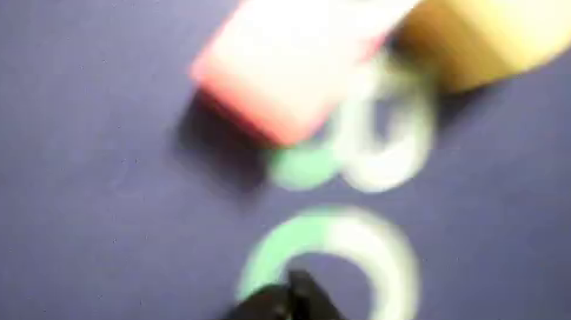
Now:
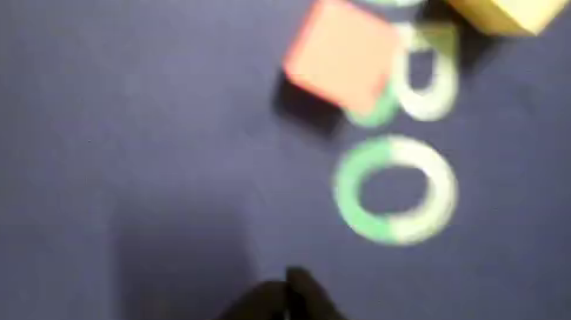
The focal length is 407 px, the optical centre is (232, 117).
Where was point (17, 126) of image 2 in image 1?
out of view
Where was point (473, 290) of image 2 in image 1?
out of view
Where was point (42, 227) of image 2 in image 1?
out of view
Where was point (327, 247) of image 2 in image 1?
out of view
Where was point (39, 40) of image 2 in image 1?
out of view
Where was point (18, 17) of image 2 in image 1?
out of view
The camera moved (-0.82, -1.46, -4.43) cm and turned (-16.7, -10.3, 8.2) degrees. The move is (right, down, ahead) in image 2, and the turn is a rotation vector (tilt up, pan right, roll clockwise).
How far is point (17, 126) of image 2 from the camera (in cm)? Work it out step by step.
In image 1: out of view, so can't triangulate
Depth: about 12.9 cm
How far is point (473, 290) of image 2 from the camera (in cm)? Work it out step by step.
In image 1: out of view, so can't triangulate
Depth: about 13.3 cm
